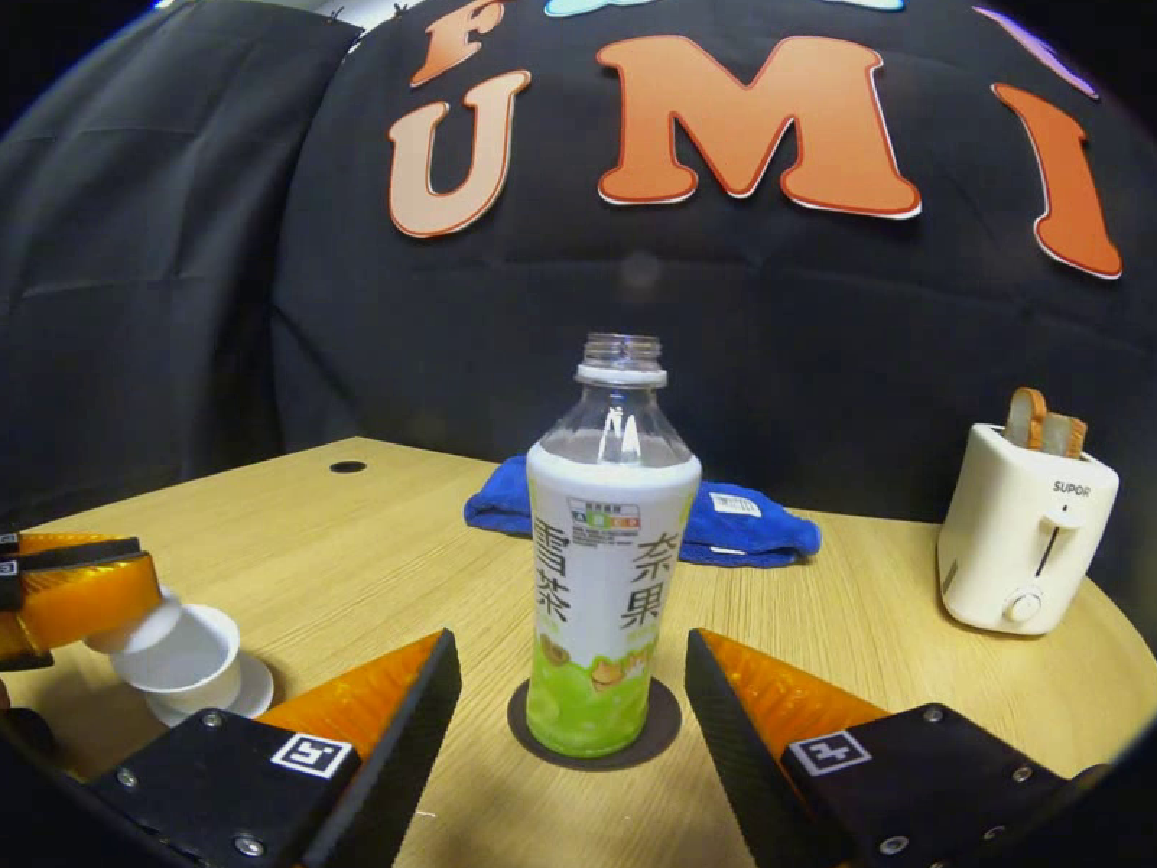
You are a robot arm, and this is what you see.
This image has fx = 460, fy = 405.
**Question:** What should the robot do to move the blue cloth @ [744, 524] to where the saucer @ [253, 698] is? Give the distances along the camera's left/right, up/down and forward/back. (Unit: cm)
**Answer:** Left: 31.9 cm, down: 6.8 cm, back: 21.8 cm.

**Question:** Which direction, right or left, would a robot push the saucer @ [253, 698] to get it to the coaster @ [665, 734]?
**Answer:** Right.

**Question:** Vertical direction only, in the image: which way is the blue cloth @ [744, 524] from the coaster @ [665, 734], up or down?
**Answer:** Up.

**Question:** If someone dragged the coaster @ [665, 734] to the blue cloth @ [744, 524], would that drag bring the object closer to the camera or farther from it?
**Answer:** Farther.

